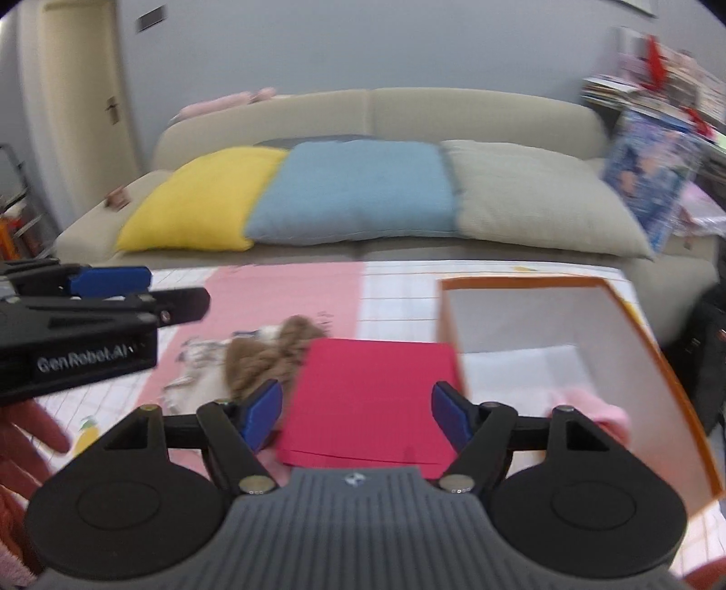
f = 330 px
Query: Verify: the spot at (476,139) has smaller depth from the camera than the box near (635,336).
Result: no
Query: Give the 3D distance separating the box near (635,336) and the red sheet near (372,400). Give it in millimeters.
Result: ~286 millimeters
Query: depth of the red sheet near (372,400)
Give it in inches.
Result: ~9.3 inches
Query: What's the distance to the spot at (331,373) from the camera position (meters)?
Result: ~0.258 meters
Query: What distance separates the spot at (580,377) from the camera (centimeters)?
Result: ~35.9 centimeters
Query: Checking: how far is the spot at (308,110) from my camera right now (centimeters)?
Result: ~113.8 centimeters
